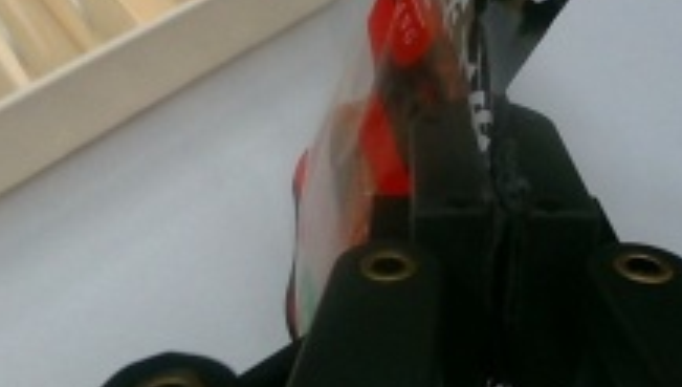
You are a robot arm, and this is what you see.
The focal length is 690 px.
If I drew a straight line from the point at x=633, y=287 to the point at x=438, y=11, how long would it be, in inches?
Approx. 2.2 inches.
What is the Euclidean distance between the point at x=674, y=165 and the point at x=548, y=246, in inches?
Approx. 8.2 inches.
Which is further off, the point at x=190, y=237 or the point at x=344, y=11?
The point at x=344, y=11.
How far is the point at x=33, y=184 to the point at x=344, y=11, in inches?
Approx. 5.4 inches.
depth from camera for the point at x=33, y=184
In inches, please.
Approx. 9.9 inches.
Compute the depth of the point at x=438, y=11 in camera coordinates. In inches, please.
Approx. 4.2 inches.
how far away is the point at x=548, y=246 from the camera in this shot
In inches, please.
Approx. 3.0 inches.
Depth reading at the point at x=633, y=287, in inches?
Approx. 2.7 inches.
